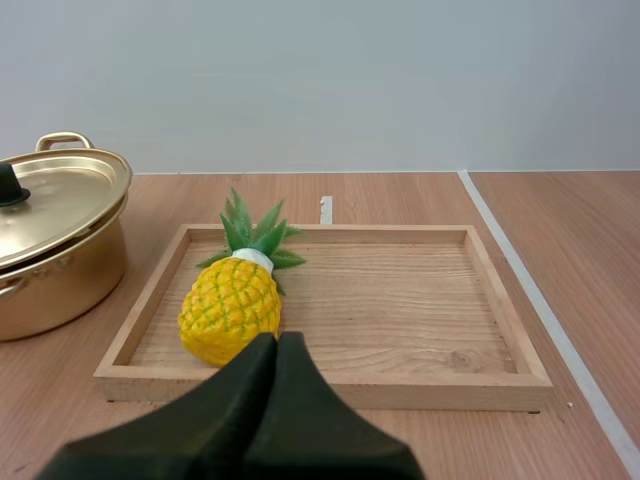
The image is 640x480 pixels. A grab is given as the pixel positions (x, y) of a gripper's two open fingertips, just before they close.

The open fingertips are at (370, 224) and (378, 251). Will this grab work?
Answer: Yes

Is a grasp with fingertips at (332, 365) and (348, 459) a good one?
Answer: No

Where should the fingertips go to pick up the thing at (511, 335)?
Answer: [[473, 297], [514, 297]]

